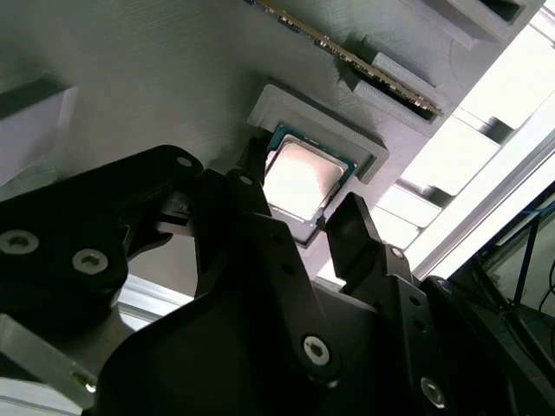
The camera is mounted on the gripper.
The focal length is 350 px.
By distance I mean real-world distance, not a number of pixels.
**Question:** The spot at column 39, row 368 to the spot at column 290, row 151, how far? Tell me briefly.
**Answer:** Roughly 4.1 inches.

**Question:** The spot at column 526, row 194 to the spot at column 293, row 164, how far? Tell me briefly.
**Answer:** Roughly 4.9 inches.

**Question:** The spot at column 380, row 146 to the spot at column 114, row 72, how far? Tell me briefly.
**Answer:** Roughly 4.4 inches.

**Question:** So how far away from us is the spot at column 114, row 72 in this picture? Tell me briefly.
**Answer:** Close to 5.4 inches.

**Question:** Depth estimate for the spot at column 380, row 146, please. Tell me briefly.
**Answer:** The depth is 5.5 inches.

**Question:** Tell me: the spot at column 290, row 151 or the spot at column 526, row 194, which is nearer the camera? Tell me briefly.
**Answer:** The spot at column 290, row 151.

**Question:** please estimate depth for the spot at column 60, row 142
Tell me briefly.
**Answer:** Somewhere near 6.0 inches.

